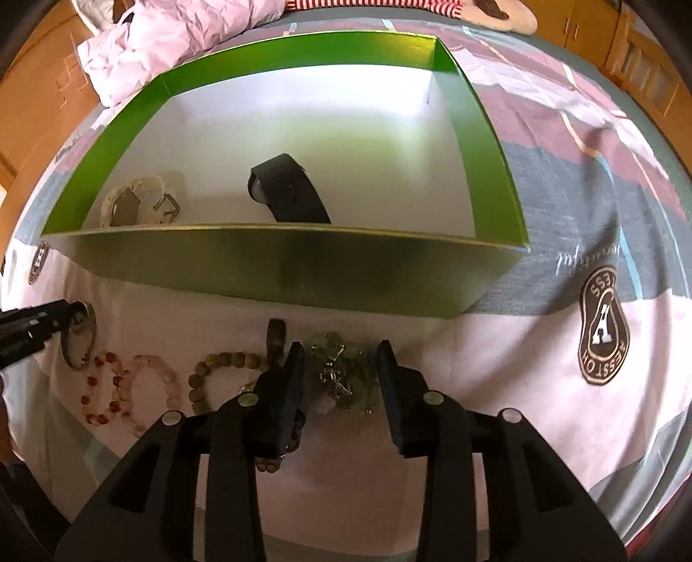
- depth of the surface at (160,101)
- 0.180 m
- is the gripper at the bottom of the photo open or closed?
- the gripper is open, with a gap between its two fingers.
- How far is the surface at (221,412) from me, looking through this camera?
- 0.065 m
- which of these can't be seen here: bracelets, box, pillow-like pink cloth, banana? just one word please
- banana
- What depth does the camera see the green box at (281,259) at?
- 0.085 m
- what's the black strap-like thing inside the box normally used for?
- wearing on the wrist
